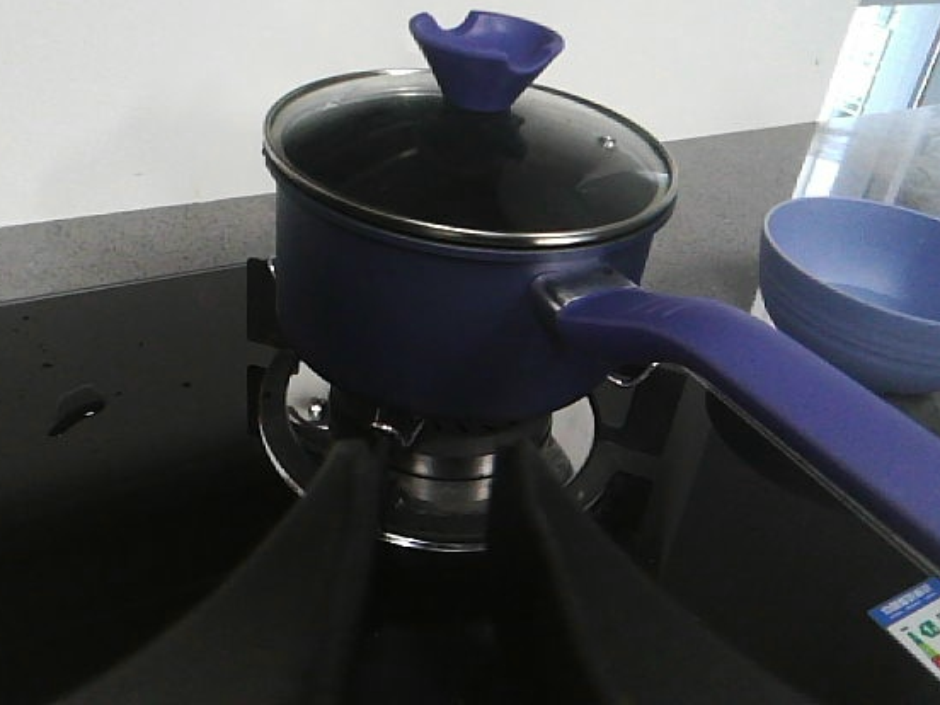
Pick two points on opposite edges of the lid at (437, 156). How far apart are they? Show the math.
True size ≈ 16.0 cm
Opposite edges: (266, 132), (674, 190)
Size in the image = sqrt((674 - 266)^2 + (190 - 132)^2) = 412 px
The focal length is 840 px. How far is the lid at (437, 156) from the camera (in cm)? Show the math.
Distance = focal length * true size / size in the image = 840 * 16.0 / 412 = 32.6 cm
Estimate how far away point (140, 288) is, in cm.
48.3
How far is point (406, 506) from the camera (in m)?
0.353
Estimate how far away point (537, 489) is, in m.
0.110
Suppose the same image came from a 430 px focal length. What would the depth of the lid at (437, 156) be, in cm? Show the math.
Distance = focal length * true size / size in the image = 430 * 16.0 / 412 = 16.7 cm
